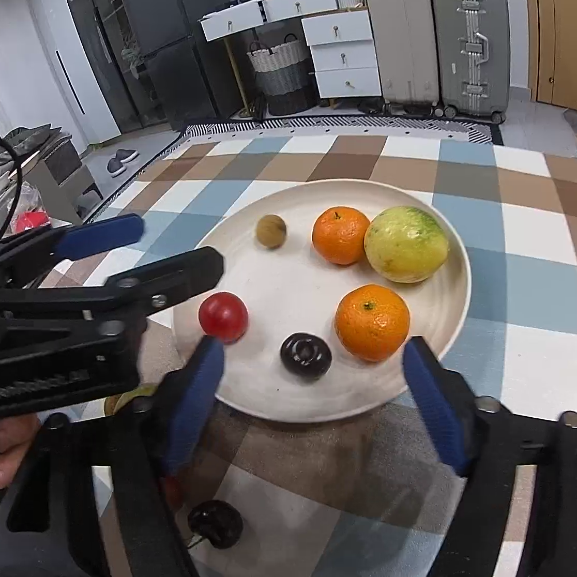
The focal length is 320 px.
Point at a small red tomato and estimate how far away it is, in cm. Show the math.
Location: (222, 314)
Opposite edges: (201, 304), (246, 328)
Span in pixels = sqrt((246 - 201)**2 + (328 - 304)**2) = 51 px
Physical span ~ 3.5 cm
Distance from the camera = focal length * physical span / span in pixels = 320 * 3.5 / 51 = 22.0 cm
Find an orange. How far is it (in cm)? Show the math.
Location: (371, 316)
Opposite edges: (345, 348), (398, 295)
Span in pixels = sqrt((398 - 345)**2 + (348 - 295)**2) = 75 px
Physical span ~ 4.2 cm
Distance from the camera = focal length * physical span / span in pixels = 320 * 4.2 / 75 = 17.9 cm
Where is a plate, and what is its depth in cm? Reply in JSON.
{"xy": [291, 291], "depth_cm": 24.1}
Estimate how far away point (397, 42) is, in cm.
133.2
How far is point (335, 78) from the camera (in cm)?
163.9
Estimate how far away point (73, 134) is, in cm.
272.7
